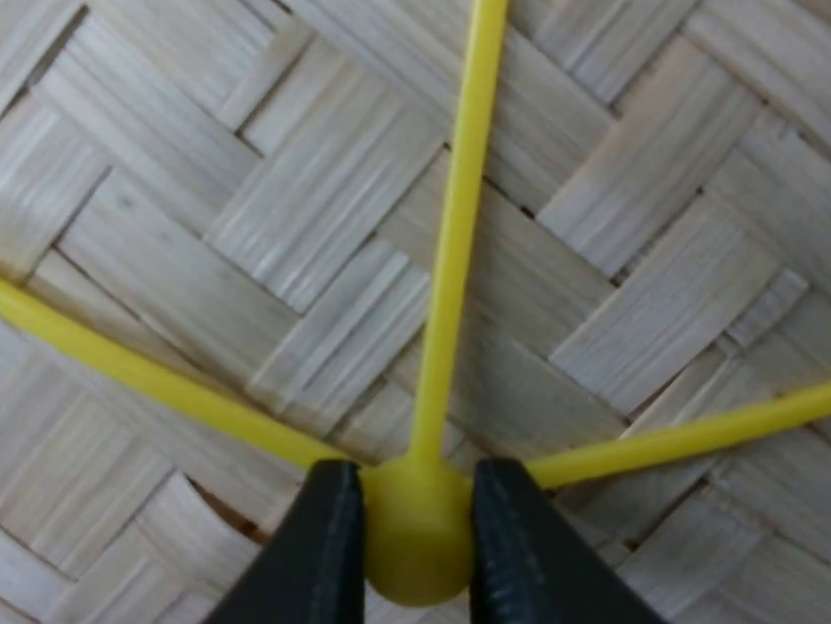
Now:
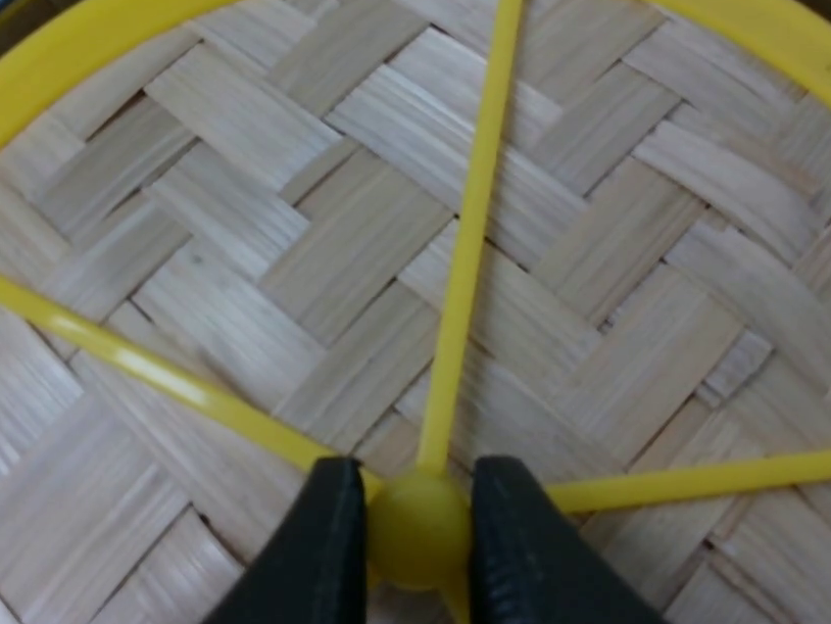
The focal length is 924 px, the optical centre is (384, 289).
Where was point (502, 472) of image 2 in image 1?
on the gripper
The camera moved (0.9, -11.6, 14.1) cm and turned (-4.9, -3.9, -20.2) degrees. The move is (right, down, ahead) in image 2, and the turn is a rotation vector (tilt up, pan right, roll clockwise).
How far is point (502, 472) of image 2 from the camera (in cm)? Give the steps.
Same point in image 1: it moves with the camera, so can't triangulate
Depth ≈ 10.9 cm
